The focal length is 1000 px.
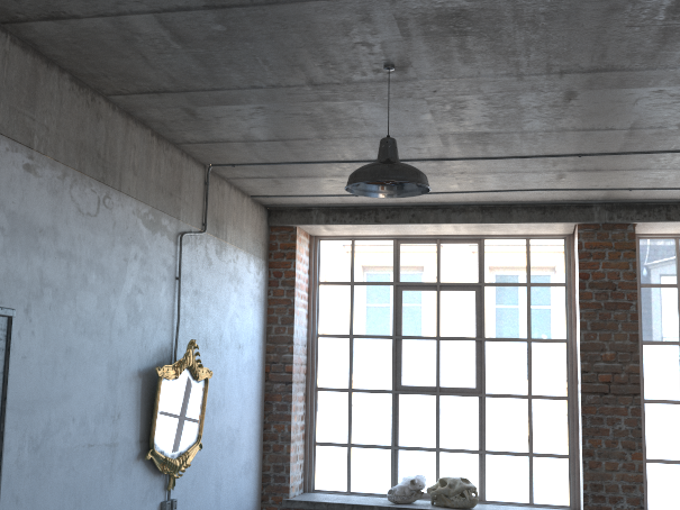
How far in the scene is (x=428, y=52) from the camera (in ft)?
18.6

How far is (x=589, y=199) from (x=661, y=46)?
4.55 metres

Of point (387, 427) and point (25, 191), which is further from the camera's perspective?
point (387, 427)

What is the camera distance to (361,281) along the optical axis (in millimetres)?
11447

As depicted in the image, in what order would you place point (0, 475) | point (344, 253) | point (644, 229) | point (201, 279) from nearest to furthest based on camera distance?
1. point (0, 475)
2. point (201, 279)
3. point (644, 229)
4. point (344, 253)

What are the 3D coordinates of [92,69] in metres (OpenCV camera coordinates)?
(-1.53, -1.15, 6.04)

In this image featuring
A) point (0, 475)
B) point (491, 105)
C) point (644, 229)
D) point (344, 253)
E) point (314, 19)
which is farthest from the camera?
point (344, 253)

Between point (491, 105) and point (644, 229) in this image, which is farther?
point (644, 229)

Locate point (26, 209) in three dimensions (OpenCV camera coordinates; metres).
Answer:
(-1.79, -0.26, 5.56)

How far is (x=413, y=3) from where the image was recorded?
4953 millimetres

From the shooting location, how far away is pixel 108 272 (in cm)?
669

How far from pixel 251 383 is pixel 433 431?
220 centimetres

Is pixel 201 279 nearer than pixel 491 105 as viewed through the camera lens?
No

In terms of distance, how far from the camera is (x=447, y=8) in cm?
501

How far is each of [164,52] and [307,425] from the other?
6.37 meters

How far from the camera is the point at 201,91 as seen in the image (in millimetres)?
6496

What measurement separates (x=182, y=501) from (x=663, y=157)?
4.77 metres

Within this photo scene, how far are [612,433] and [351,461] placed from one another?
2.83 meters

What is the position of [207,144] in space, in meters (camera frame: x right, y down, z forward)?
(-1.07, -0.89, 7.96)

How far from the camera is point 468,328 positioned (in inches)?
439

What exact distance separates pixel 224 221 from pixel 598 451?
4259 millimetres

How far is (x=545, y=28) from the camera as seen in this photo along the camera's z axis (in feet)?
17.4

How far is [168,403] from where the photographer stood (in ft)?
24.9
